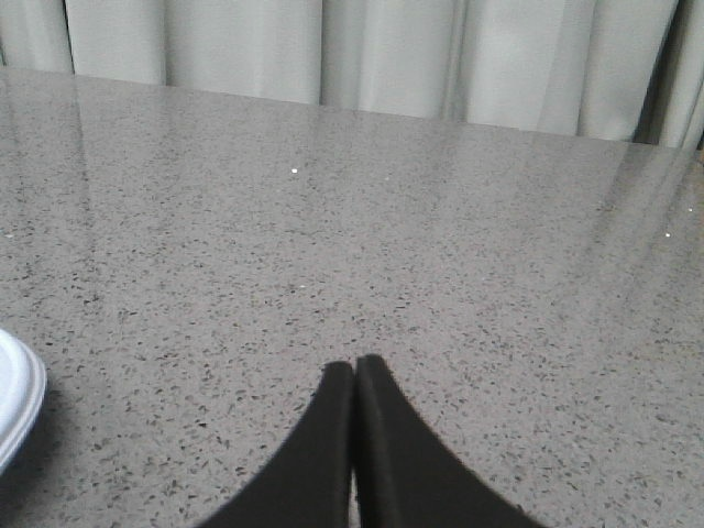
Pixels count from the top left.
The distance from the surface at (383, 34) to the surface at (320, 443) is 542 mm.
The real-world distance between the surface at (89, 483) and the surface at (218, 377) is approximately 58 mm.
The real-world distance between the surface at (228, 164) and the surface at (383, 463) is approximately 363 mm.
The z-distance from the camera to the surface at (436, 332) is 256 mm.
From where the picture was taken, the surface at (228, 164) is about 410 mm away.
From where the picture was taken, the surface at (383, 34) is about 558 mm away.
The surface at (218, 377) appears at a camera distance of 214 mm.
